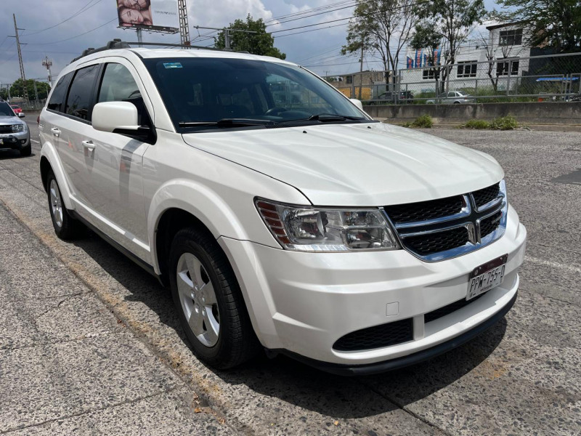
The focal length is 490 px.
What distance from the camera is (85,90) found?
4.32 meters

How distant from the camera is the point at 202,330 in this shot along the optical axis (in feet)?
8.93

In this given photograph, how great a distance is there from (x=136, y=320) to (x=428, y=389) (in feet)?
6.46

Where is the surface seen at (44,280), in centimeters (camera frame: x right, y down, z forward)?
(-208, 53, 411)

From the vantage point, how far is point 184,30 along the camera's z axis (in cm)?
4188

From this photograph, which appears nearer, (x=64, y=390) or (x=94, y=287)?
(x=64, y=390)

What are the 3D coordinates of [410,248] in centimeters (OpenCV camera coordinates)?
(53, 14, 215)

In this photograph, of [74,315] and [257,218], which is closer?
[257,218]

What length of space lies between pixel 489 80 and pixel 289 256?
1713 cm

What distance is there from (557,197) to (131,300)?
5.47m

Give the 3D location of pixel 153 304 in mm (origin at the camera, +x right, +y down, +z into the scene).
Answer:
(-1017, 639, 3611)

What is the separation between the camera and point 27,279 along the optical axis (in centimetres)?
415

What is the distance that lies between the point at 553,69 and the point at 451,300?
55.0ft

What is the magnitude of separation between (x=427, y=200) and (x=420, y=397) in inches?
39.8

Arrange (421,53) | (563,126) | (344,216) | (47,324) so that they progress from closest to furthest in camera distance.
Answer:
1. (344,216)
2. (47,324)
3. (563,126)
4. (421,53)

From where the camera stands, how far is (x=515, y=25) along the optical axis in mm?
32062

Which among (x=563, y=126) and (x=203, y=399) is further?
(x=563, y=126)

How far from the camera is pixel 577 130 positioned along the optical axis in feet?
45.9

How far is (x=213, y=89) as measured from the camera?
10.8 feet

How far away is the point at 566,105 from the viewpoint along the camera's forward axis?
1472cm

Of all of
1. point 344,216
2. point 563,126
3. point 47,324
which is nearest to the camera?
point 344,216

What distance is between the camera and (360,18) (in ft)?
129

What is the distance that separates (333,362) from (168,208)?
4.18 feet
